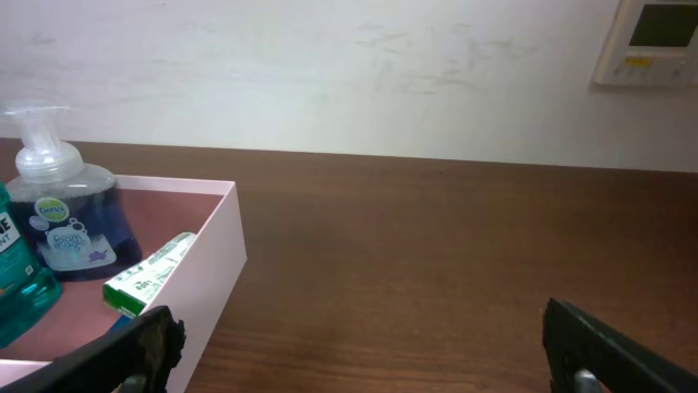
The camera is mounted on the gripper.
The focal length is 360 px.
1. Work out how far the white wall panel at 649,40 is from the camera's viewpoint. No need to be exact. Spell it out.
Forty-nine centimetres.
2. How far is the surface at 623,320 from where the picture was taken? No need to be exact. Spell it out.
Thirty-two centimetres.
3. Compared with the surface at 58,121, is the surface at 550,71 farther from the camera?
No.
